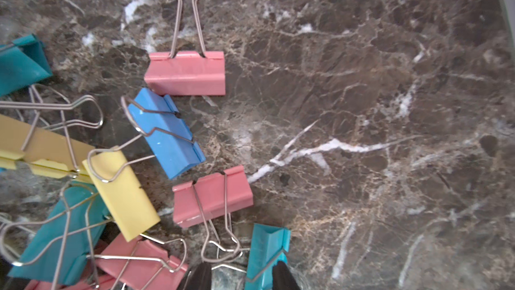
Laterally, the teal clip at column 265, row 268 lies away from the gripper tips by 1.6 centimetres right.
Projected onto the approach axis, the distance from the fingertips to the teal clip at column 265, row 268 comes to 2.0 centimetres.
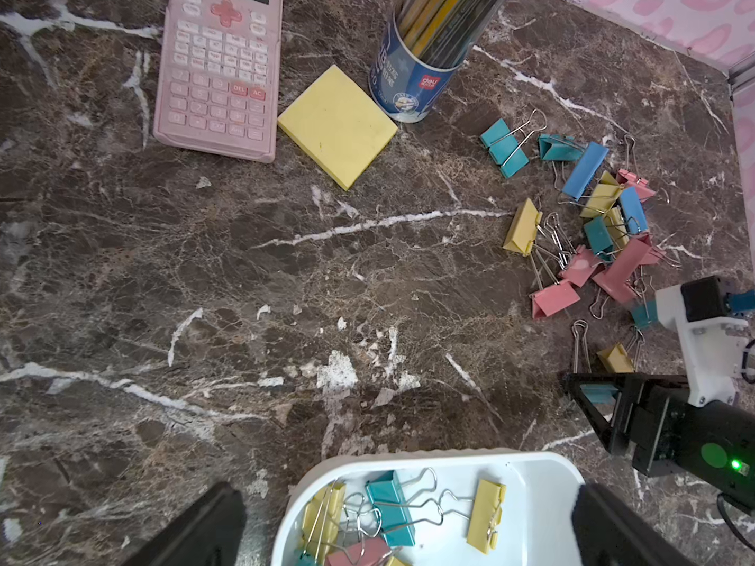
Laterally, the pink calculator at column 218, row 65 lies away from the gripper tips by 14.4 centimetres left.
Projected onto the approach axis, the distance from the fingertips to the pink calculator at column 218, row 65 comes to 25.5 centimetres.
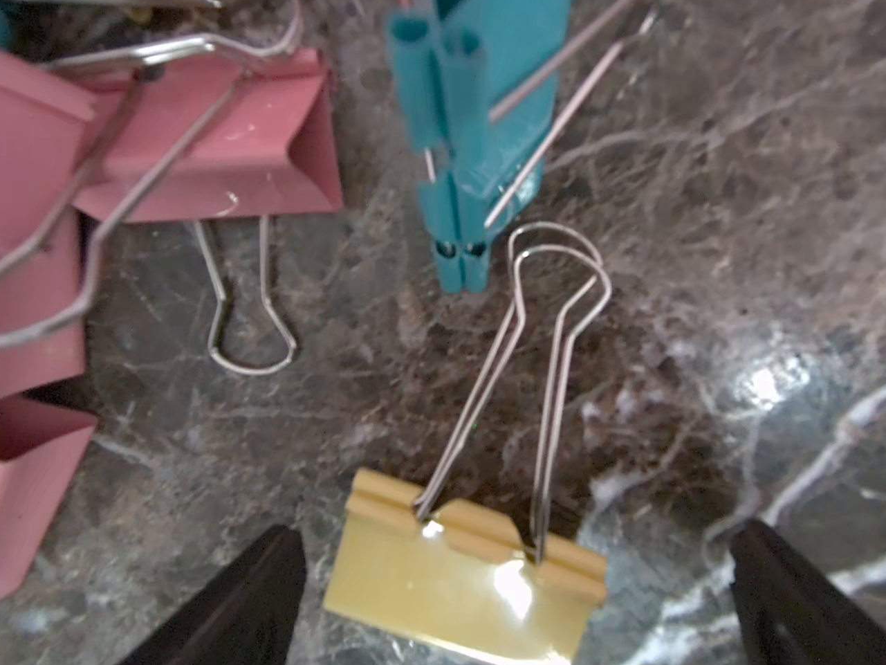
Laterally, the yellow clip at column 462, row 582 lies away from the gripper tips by 1.0 centimetres left.
